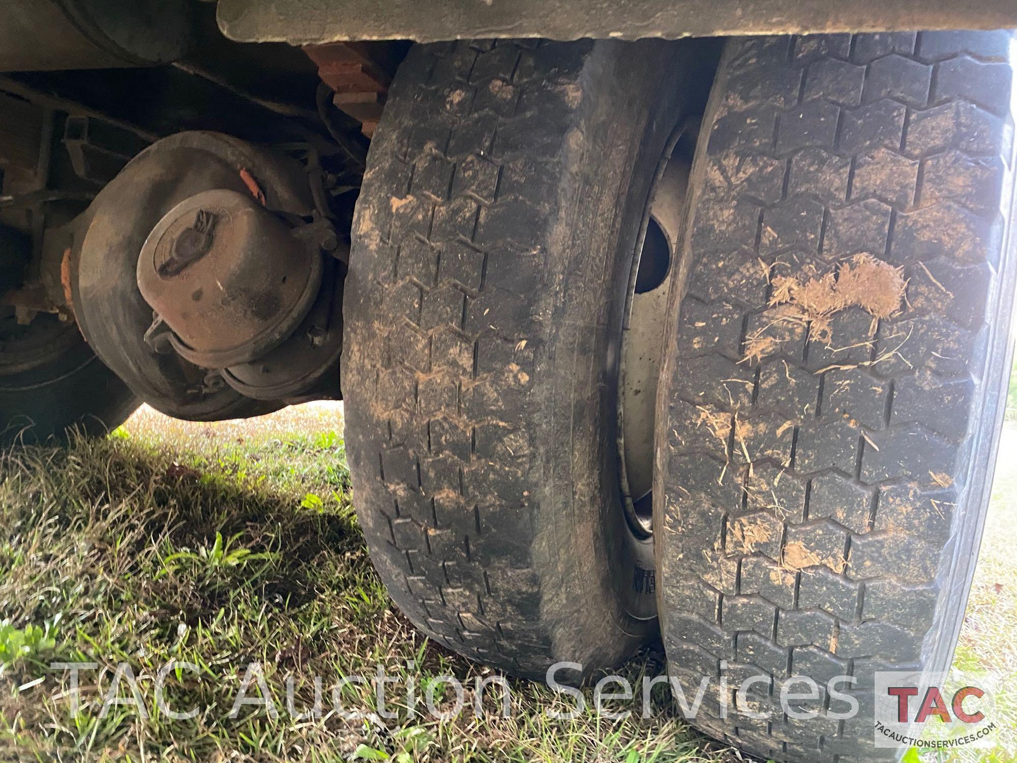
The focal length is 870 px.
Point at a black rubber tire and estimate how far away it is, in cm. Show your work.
Pixel: (504, 341)
Edges: (494, 661), (514, 46)
Size in the image = √((514 − 494)² + (661 − 46)²) = 615 px
Physical size ≈ 80.0 cm
Depth = focal length × physical size ÷ size in the image = 870 × 80.0 ÷ 615 = 113.2 cm
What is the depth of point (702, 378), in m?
1.033
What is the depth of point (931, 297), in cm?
95.3
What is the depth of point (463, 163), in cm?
110.7
